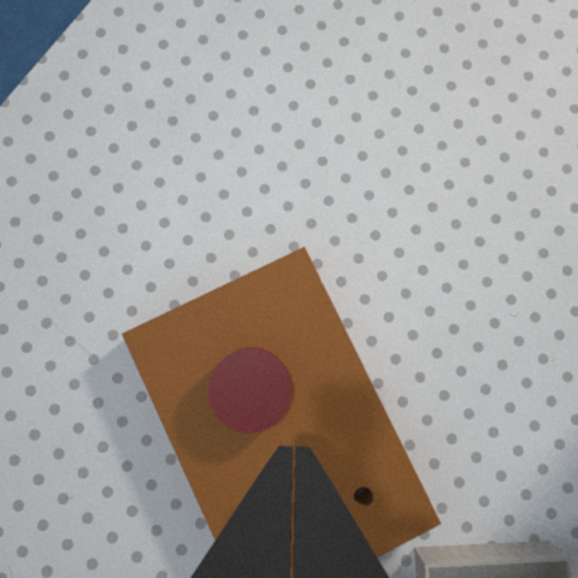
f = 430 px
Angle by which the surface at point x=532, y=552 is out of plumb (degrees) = 0
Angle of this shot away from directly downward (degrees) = 5
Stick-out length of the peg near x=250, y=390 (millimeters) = 14
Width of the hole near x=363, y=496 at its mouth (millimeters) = 11
